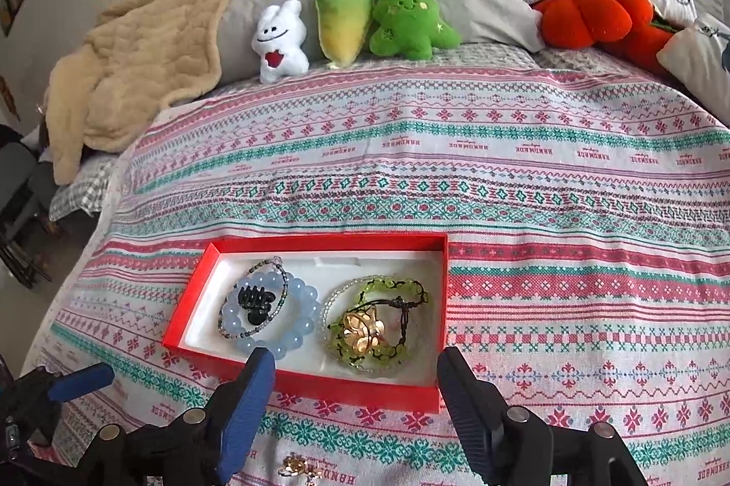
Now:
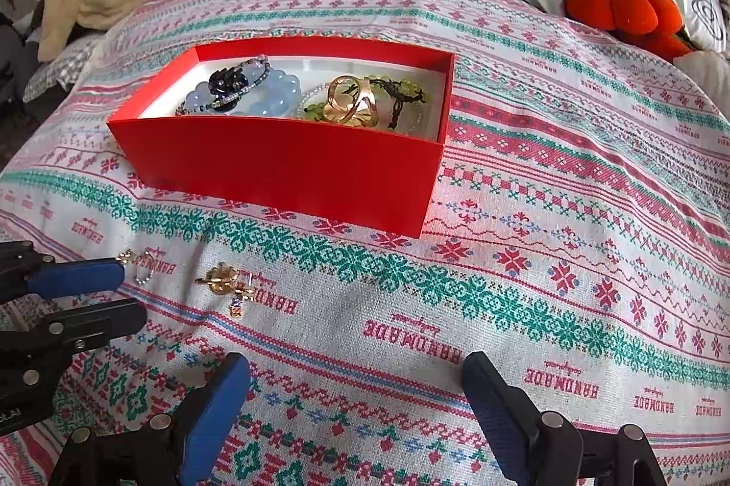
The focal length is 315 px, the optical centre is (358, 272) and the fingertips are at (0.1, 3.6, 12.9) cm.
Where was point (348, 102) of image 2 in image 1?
[362, 325]
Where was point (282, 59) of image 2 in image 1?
[296, 257]
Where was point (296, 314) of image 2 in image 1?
[355, 485]
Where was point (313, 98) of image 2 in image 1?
[332, 307]
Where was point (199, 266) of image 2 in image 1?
[276, 456]
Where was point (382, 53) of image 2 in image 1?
[382, 243]
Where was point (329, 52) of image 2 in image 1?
[335, 245]
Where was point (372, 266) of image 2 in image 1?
[403, 452]
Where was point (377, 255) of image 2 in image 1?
[406, 443]
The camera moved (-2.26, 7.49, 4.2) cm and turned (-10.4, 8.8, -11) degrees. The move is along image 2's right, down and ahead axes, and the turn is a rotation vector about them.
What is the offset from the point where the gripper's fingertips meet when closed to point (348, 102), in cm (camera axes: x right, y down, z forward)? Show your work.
In image 1: (362, 325)
Lens distortion: too large to triangulate
Depth by eye ~ 13.5 cm
Right of the camera ~ -0.5 cm
Down from the camera ~ -8.2 cm
Offset = (right, down, depth) - fingertips = (-0.5, -8.2, 13.5) - (0.1, 3.6, 12.9) = (-0.6, -11.8, 0.6) cm
Between the fingers? no
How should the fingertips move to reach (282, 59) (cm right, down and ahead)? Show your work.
In image 1: (296, 257)
Lens distortion: too large to triangulate
Depth by eye ~ 16.1 cm
Right of the camera ~ -4.8 cm
Down from the camera ~ -13.5 cm
Offset = (right, down, depth) - fingertips = (-4.8, -13.5, 16.1) - (0.1, 3.6, 12.9) = (-4.9, -17.1, 3.2) cm
Between the fingers? no
